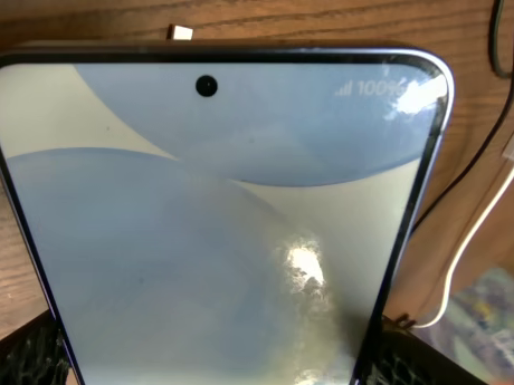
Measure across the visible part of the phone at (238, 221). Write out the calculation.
Actual span ≈ 7.6 cm
Edges: (18, 221), (410, 221)
Apparent span = 410 − 18 = 392 px
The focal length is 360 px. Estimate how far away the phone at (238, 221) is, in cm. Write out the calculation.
Depth = focal length × actual span ÷ apparent span = 360 × 7.6 ÷ 392 = 7.0 cm
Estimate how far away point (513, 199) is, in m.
0.574
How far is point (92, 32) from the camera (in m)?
0.122
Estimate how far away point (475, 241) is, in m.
0.583
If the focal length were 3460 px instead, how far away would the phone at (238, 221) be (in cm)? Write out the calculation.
Depth = focal length × actual span ÷ apparent span = 3460 × 7.6 ÷ 392 = 67.1 cm
